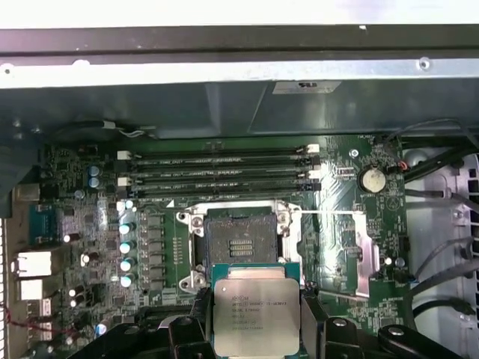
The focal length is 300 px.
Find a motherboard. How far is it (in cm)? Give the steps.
Location: (135, 217)
Edges: (24, 251), (406, 225)
Size in the image = √((406 − 24)² + (251 − 225)²) = 383 px
True size ≈ 30.2 cm
Distance from the camera = focal length × true size / size in the image = 300 × 30.2 / 383 = 23.7 cm
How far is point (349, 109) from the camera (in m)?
0.180
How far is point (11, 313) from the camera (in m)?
0.203
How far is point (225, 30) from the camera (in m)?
0.097
